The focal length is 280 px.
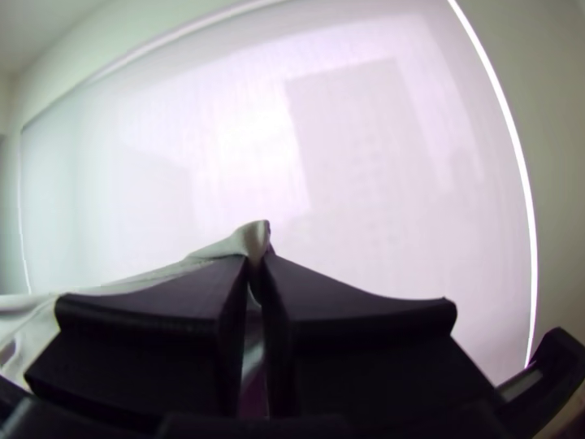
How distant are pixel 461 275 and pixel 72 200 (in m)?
1.20

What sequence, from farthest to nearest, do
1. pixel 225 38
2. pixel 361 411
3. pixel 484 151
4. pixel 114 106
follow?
pixel 114 106, pixel 225 38, pixel 484 151, pixel 361 411

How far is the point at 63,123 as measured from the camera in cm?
76.3

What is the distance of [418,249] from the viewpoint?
599 mm

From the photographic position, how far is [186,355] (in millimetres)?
38

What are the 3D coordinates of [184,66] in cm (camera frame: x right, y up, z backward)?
(-30.1, 43.6, -66.8)

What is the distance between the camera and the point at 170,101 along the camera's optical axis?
26.70 inches

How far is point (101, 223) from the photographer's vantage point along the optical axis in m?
0.73

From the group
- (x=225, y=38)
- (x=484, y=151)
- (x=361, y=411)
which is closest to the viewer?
(x=361, y=411)

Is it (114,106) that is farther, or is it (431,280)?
(114,106)

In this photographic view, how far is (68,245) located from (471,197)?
1247mm

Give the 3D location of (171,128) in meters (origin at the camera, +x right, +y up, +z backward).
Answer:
(-0.326, 0.243, -0.679)

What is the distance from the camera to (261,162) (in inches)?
25.36

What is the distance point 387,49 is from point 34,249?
4.863 ft

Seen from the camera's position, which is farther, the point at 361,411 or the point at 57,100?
the point at 57,100

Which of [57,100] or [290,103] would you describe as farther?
[57,100]

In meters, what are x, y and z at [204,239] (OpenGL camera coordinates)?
(-0.217, -0.052, -0.671)

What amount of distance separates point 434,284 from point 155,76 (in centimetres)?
95.3

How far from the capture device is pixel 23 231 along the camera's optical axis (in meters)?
0.83

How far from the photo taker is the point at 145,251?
27.62 inches

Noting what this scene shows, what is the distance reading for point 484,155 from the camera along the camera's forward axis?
562 mm

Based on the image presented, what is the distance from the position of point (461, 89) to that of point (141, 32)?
3.252ft

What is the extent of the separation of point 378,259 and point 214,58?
2.199ft
